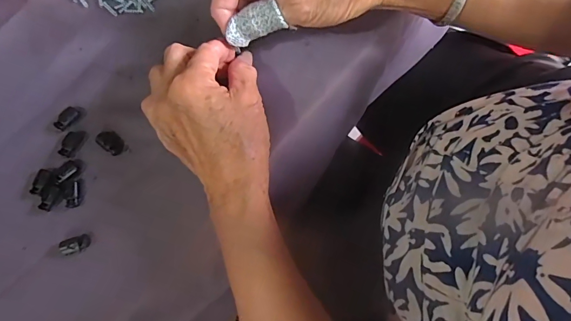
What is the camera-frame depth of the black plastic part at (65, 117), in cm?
31.2
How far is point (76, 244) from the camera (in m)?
0.292
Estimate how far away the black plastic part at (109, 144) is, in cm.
30.9
